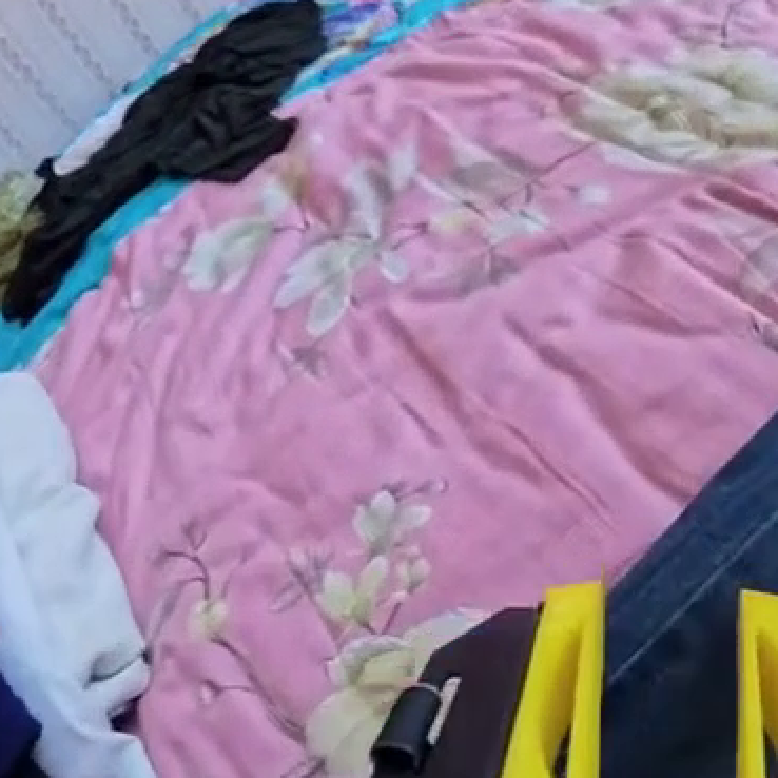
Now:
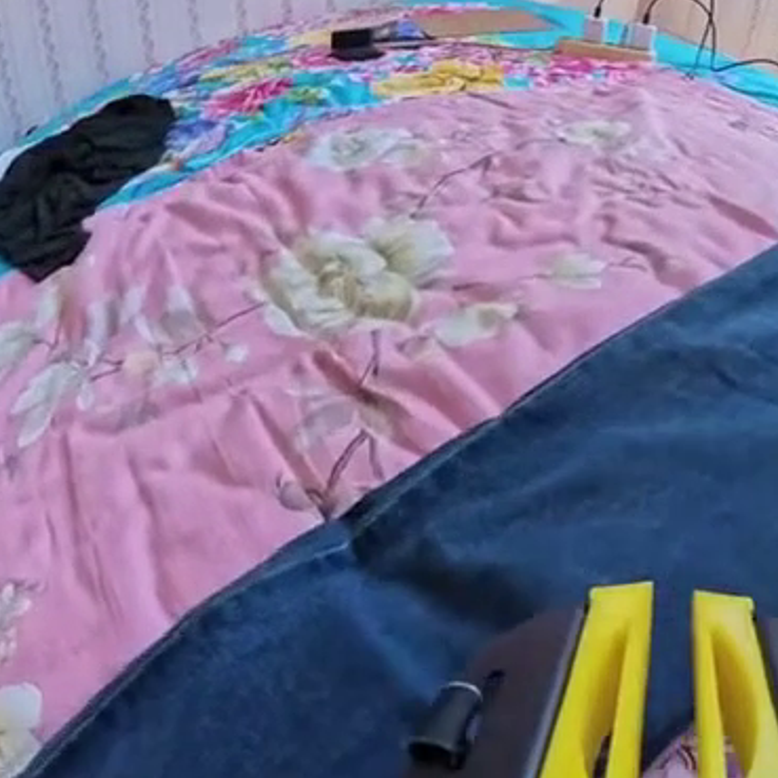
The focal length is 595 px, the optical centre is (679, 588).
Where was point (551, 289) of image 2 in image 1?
out of view
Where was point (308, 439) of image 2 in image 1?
[765, 277]
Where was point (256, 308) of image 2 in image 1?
[586, 148]
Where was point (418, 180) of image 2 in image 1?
[704, 11]
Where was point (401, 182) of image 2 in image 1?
[685, 14]
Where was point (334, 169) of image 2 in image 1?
[588, 9]
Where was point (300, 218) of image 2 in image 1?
[584, 56]
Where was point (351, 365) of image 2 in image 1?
[770, 198]
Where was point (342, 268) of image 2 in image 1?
[677, 101]
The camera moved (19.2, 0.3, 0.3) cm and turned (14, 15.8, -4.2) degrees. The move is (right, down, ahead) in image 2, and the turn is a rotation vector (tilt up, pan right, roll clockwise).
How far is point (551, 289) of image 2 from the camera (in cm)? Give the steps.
In image 1: out of view, so can't triangulate
Depth ≈ 40.3 cm
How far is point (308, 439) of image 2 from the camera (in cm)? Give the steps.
In image 1: (765, 277)
Lens distortion: too large to triangulate
Depth ≈ 31.2 cm
